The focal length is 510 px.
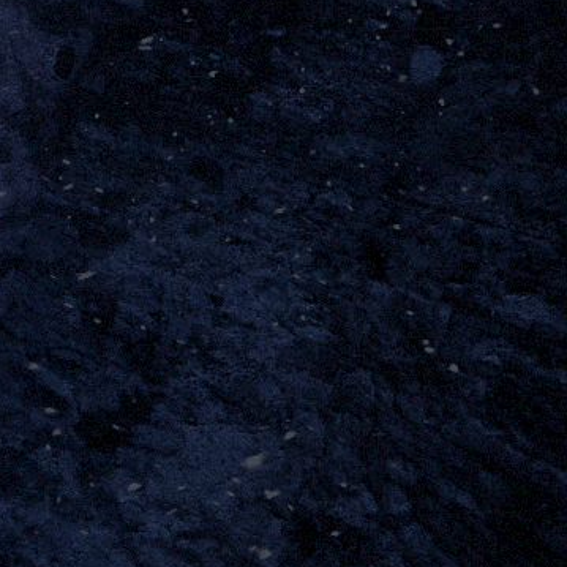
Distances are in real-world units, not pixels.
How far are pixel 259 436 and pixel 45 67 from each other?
235 cm

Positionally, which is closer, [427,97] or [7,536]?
[427,97]

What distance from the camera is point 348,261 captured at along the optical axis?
289 centimetres

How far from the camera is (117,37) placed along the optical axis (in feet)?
9.99

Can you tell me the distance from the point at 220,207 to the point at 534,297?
70.2 inches

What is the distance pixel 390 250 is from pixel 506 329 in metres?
0.79

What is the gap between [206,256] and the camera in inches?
119

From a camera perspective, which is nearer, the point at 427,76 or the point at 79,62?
the point at 427,76

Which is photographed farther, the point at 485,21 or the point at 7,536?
the point at 7,536

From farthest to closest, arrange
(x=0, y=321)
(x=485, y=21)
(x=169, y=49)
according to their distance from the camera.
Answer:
(x=0, y=321) → (x=169, y=49) → (x=485, y=21)

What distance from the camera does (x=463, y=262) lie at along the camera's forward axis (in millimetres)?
2429

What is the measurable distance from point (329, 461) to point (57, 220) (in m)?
2.12

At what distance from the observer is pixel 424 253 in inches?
103

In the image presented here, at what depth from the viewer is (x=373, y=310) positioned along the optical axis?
110 inches

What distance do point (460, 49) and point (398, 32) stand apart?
38cm

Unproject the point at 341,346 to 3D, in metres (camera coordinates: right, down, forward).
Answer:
(0.35, 0.35, 2.90)

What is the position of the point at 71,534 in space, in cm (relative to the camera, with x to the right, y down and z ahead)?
(-122, 147, 328)

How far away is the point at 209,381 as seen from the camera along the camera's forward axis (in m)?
3.08

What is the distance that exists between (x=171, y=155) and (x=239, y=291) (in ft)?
2.95

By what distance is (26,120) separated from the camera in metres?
2.81

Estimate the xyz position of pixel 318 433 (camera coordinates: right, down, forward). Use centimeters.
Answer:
(21, 84, 291)

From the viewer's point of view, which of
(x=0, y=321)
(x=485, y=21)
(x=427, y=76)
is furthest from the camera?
(x=0, y=321)

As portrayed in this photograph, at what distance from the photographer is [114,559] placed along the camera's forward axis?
128 inches
